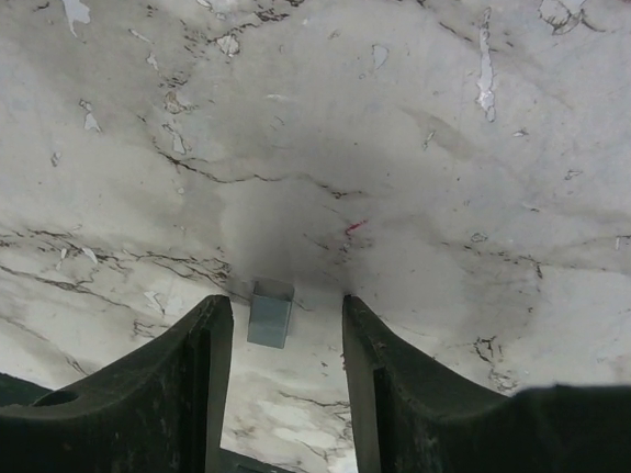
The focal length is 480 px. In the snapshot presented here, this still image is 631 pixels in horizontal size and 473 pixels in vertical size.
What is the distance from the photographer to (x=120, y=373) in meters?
0.08

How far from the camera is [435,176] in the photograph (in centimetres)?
11.8

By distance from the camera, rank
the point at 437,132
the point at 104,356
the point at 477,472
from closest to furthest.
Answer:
the point at 477,472 < the point at 437,132 < the point at 104,356

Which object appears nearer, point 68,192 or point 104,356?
point 68,192

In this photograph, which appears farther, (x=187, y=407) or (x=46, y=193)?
(x=46, y=193)

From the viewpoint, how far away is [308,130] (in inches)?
4.53

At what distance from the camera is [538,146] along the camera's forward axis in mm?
110

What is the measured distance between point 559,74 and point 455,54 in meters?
0.02

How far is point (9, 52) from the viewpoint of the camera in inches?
4.43

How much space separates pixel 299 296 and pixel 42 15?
0.329 ft

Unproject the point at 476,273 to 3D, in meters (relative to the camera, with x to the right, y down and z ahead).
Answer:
(0.045, 0.011, 0.135)

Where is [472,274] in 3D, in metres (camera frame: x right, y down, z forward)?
(0.044, 0.011, 0.136)

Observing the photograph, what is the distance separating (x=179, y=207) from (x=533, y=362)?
0.12 metres

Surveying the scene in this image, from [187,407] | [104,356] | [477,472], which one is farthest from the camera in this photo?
[104,356]

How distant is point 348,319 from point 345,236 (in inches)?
0.94

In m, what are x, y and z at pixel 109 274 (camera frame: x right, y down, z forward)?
(-0.069, 0.013, 0.157)

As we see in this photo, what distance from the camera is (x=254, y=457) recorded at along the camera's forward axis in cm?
22.4

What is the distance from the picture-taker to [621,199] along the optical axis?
11.5 centimetres

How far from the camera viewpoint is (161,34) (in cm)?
10.5

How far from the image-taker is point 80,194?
138 mm

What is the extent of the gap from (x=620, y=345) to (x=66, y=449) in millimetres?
154

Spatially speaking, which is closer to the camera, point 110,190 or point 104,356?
point 110,190

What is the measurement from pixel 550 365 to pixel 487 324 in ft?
0.10
